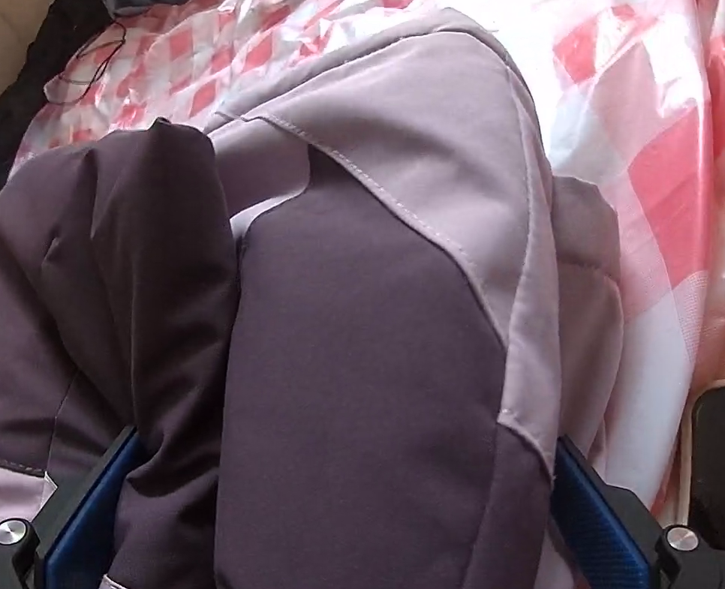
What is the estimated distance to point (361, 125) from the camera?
0.313ft

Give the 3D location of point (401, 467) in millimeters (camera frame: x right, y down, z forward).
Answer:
(6, 26, 67)

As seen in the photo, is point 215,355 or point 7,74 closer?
point 215,355

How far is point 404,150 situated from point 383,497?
2.61 inches

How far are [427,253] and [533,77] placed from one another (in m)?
0.160

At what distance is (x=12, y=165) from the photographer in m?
0.756

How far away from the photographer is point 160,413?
85mm

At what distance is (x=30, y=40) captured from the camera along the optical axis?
1.005 metres

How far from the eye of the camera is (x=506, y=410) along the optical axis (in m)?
0.071

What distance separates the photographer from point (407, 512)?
0.064 m

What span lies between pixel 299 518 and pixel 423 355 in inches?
1.31

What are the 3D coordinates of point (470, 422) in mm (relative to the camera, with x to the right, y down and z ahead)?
(17, 20, 70)

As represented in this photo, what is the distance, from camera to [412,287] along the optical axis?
78 millimetres

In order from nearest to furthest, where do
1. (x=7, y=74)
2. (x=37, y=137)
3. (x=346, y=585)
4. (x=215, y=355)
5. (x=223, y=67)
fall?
(x=346, y=585)
(x=215, y=355)
(x=223, y=67)
(x=37, y=137)
(x=7, y=74)

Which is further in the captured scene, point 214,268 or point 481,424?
point 214,268

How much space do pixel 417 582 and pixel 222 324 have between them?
60 mm

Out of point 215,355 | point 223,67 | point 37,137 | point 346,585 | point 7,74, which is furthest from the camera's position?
point 7,74

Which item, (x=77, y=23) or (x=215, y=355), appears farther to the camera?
(x=77, y=23)

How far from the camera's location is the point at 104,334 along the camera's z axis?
0.309 ft

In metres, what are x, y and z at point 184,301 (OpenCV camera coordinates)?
(-0.035, 0.001, 0.087)

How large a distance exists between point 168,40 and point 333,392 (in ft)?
2.884

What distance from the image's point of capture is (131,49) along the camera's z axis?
0.788 metres

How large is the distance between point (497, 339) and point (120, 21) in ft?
3.840
